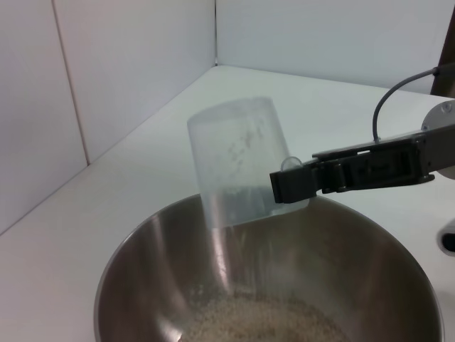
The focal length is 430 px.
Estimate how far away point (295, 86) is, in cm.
76.4
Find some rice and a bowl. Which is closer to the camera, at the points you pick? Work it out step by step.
Rice: at (263, 320), depth ≈ 36.4 cm
Bowl: at (141, 271), depth ≈ 32.7 cm
Depths: 32.7 < 36.4
Answer: bowl
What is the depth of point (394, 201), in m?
0.50
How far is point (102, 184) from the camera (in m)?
0.53
